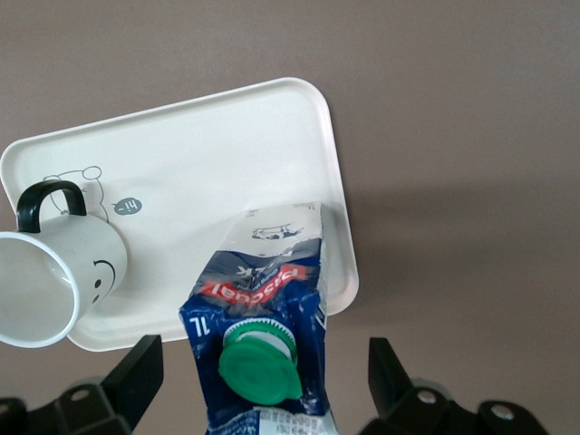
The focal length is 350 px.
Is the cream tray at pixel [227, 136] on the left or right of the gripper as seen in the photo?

Left.

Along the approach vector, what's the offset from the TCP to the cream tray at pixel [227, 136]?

164 millimetres.

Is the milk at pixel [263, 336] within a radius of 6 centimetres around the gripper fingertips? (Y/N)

Y.

